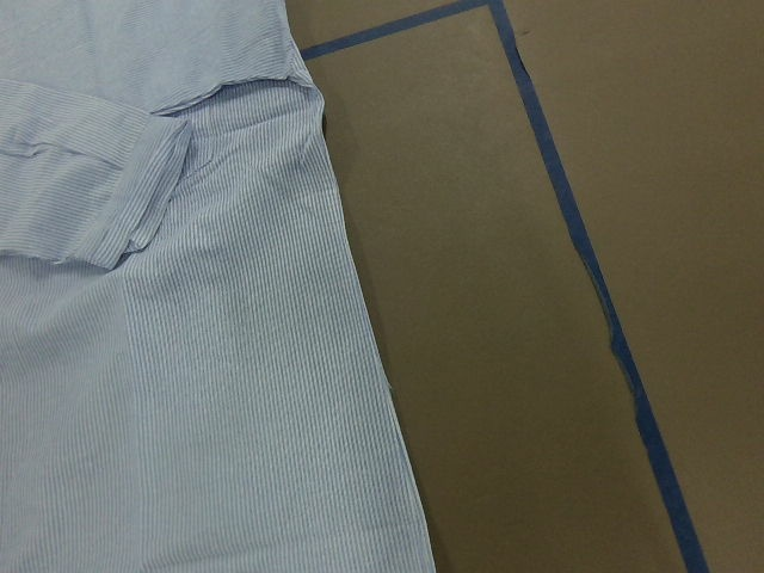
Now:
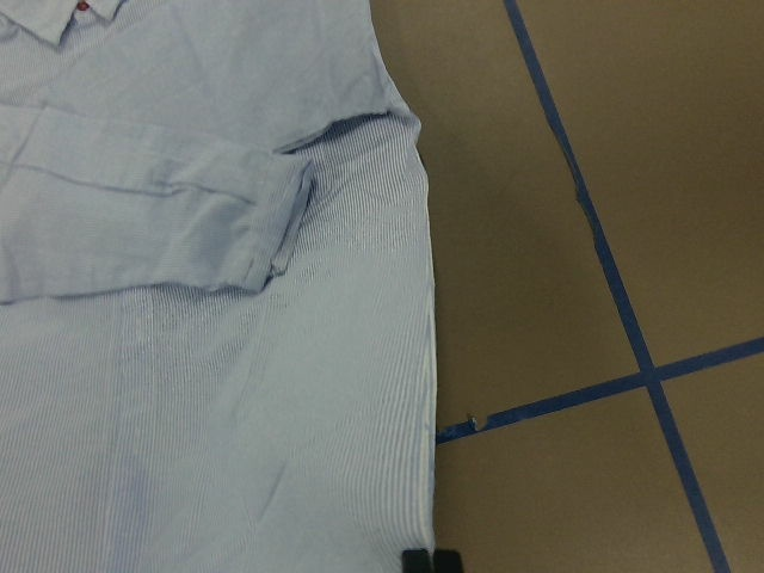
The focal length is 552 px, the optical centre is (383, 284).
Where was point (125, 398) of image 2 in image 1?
out of view
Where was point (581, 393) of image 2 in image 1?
out of view
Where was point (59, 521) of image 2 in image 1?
out of view
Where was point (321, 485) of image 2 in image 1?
out of view
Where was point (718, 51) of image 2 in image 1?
out of view
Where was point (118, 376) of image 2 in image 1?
out of view
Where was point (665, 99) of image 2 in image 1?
out of view
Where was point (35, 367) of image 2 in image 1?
out of view
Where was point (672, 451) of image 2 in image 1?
out of view
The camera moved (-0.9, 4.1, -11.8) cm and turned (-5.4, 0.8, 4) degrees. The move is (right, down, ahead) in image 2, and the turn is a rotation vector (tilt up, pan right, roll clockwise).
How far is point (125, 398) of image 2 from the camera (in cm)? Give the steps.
Match in image 1: out of view, so can't triangulate
Depth by eye ≈ 37.4 cm
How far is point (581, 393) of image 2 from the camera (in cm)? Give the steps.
Match in image 1: out of view, so can't triangulate
Depth by eye ≈ 37.2 cm
